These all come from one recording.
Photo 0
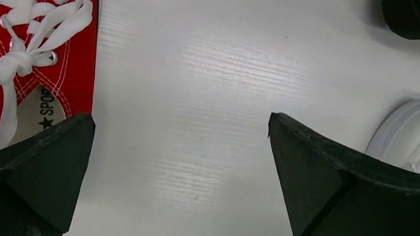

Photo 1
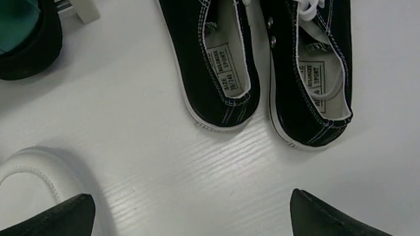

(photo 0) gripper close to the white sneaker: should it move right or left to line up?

right

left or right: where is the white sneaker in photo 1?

left

